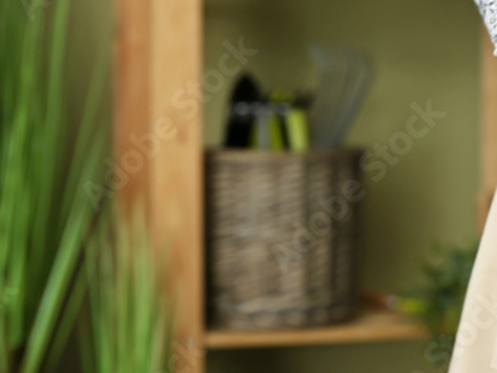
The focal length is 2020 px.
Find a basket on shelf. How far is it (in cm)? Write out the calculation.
Location: (283, 237)
Edges: (271, 326), (293, 153)
Size in pixels = sqrt((293 - 271)^2 + (326 - 153)^2) = 174 px
Real size ≈ 19.0 cm
Distance = focal length * real size / size in pixels = 2020 * 19.0 / 174 = 220.6 cm
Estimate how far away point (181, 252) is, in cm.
216.9
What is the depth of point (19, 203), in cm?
208.7
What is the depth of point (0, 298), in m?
2.074
